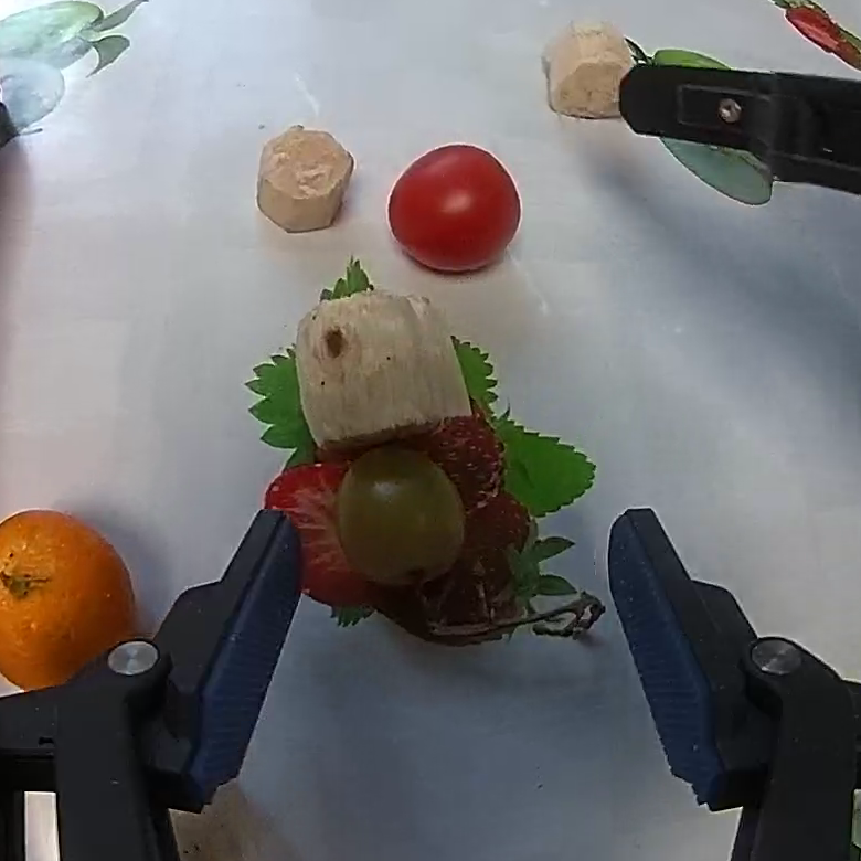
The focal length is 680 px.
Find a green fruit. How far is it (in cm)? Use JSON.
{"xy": [399, 510], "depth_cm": 12.5}
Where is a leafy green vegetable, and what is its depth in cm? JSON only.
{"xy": [552, 475], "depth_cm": 15.8}
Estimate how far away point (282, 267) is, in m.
0.170
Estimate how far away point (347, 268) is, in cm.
17.5
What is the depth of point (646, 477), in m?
0.163
